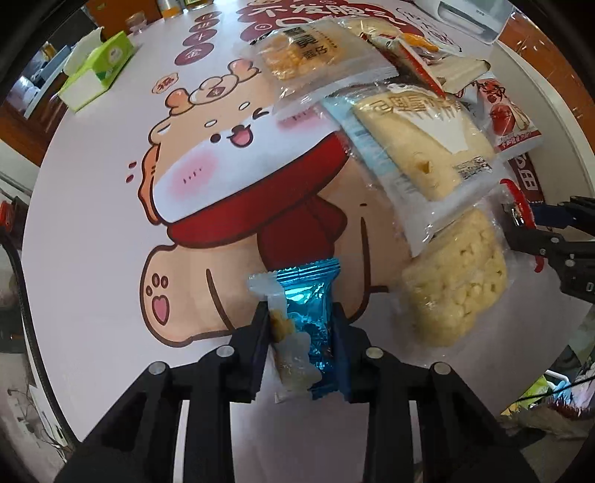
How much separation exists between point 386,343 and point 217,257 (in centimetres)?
11.7

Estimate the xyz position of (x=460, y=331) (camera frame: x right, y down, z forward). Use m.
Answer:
(0.093, 0.045, 0.099)

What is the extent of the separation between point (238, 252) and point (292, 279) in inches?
1.65

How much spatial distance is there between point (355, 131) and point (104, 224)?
213mm

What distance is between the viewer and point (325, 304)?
0.111 metres

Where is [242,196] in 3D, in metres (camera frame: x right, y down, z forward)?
(-0.035, -0.036, 0.144)

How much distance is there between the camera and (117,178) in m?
0.152

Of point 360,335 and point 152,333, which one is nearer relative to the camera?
point 360,335

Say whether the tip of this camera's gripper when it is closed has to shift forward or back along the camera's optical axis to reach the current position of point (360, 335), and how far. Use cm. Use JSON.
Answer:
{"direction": "back", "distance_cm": 3.9}

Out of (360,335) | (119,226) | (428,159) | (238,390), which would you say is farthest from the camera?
(119,226)

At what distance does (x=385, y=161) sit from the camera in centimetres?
13.4

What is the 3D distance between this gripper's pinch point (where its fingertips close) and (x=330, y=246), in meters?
0.044

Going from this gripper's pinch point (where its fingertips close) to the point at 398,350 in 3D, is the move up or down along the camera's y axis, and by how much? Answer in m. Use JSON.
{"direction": "down", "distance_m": 0.027}

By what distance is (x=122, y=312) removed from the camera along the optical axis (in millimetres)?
129

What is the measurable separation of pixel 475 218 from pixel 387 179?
0.217ft

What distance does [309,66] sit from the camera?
0.125 metres

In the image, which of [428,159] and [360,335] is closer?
[360,335]

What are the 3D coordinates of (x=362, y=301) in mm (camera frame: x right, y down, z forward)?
(39, 30, 130)

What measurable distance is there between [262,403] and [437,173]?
0.183 m

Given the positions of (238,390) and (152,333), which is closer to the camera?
(238,390)

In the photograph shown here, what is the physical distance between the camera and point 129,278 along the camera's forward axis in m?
0.134

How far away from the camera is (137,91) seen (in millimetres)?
179

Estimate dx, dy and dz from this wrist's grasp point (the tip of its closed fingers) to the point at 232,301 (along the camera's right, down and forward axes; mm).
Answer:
(-38, -5, 0)

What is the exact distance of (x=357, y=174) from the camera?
0.147 metres

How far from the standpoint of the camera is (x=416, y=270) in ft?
0.379

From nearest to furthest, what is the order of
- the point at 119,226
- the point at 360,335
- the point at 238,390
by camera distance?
the point at 238,390 < the point at 360,335 < the point at 119,226

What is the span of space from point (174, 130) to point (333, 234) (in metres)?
0.162
